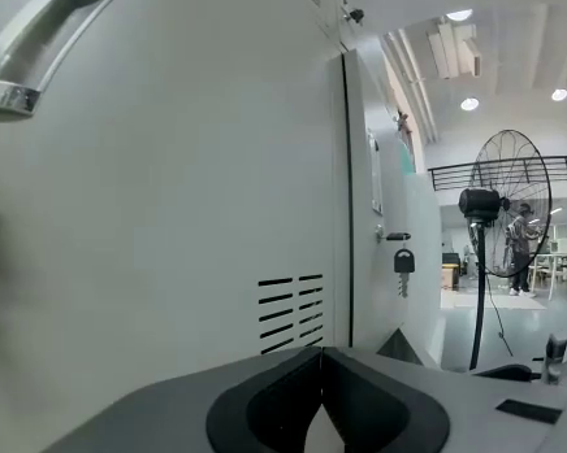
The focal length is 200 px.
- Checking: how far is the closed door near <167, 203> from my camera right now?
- roughly 87 millimeters
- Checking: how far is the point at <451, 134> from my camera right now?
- roughly 3938 millimeters
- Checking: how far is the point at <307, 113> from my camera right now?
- roughly 166 millimeters
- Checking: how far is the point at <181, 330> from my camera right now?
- roughly 82 millimeters
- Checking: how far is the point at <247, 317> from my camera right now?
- roughly 107 millimeters
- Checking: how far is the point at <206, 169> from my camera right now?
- roughly 101 millimeters
